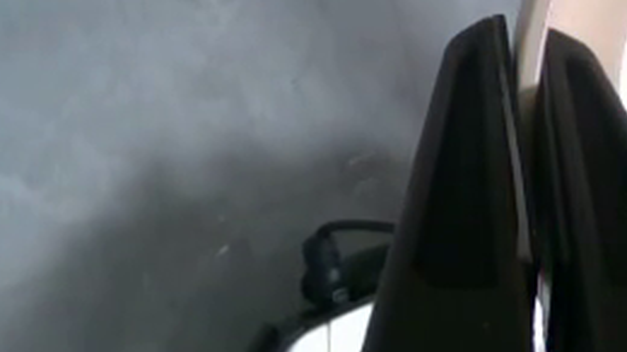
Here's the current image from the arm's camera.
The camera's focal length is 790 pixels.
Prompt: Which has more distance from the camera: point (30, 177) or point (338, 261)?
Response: point (30, 177)

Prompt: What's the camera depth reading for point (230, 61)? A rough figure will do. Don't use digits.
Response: seven hundred thirty-nine millimetres

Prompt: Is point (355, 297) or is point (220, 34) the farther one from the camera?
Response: point (220, 34)

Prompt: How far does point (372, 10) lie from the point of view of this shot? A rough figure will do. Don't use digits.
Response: seven hundred seventy-three millimetres

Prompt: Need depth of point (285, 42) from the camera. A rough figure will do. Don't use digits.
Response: seven hundred fifty-two millimetres

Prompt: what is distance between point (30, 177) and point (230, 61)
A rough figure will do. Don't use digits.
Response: one hundred ninety millimetres

